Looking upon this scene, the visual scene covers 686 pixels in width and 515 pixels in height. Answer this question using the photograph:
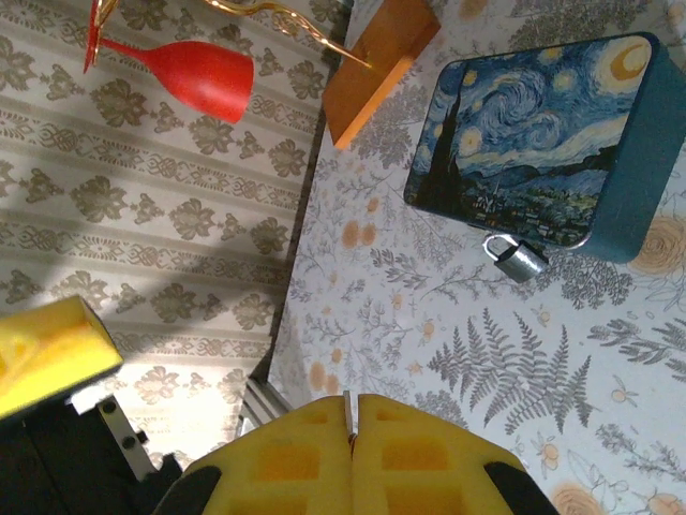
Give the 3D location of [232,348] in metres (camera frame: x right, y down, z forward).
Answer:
(-0.205, 0.163, 0.752)

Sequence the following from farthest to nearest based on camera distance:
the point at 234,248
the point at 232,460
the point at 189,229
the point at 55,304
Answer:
the point at 234,248
the point at 189,229
the point at 55,304
the point at 232,460

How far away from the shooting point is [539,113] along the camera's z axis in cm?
27.7

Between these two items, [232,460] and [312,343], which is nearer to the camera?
[232,460]

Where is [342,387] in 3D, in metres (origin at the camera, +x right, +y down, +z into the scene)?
(-0.005, 0.166, 0.532)

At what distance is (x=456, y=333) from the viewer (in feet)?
1.309

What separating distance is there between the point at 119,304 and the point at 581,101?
65.2cm

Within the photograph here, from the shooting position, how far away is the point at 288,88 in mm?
732

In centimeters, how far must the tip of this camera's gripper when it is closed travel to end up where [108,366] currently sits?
13.9

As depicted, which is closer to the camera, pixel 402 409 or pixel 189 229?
pixel 402 409

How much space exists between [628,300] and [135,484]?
31.4 centimetres

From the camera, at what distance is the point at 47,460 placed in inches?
7.07

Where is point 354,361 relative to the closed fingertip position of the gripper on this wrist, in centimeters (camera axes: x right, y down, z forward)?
(0.9, 9.4, 42.9)

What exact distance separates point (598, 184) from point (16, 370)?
288mm

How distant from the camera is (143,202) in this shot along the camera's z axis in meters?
0.639

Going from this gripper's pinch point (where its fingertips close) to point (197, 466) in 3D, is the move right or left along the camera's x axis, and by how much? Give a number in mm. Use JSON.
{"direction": "left", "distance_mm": 24}

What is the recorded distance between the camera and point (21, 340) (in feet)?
0.453

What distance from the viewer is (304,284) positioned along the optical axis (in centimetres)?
65.5

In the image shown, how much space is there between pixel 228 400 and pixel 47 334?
0.676 m

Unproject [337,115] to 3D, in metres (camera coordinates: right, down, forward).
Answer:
(-0.014, -0.212, 0.626)

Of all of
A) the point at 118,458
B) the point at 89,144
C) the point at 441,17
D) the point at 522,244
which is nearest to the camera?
the point at 118,458

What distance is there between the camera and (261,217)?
0.742 m

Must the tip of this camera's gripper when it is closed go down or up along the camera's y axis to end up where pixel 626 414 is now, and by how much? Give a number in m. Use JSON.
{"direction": "down", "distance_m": 0.068}

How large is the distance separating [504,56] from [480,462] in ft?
1.052

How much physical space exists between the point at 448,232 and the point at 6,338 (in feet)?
1.205

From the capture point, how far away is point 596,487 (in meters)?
0.280

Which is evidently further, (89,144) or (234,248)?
(234,248)
